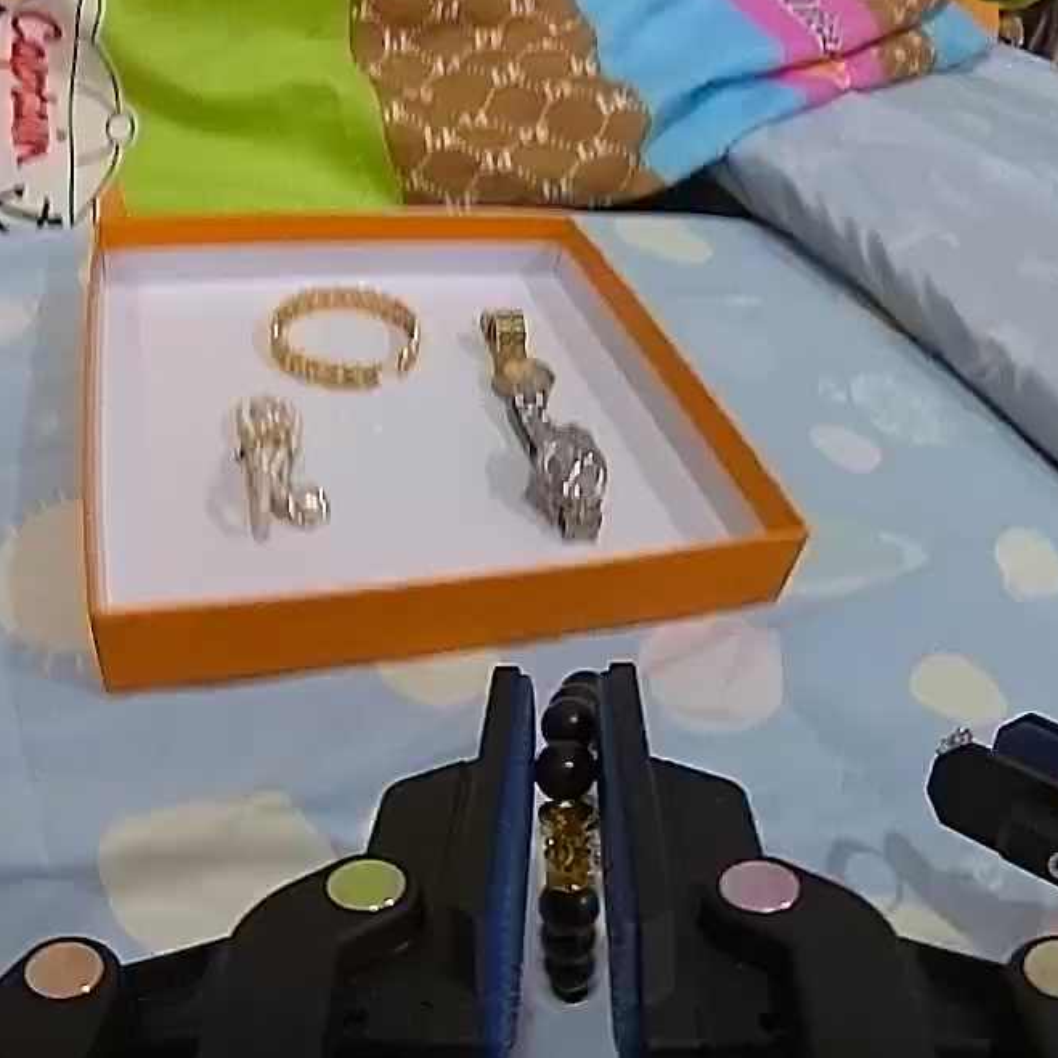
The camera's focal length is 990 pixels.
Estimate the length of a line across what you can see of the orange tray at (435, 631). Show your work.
True size ≈ 21.6 cm
Edge pixels: (85, 458), (729, 420)
Size in pixels = √((729 - 85)² + (458 - 420)²) = 645 px
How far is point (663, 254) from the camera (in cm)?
49.0
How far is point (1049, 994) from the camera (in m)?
0.062
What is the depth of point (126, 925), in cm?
18.5
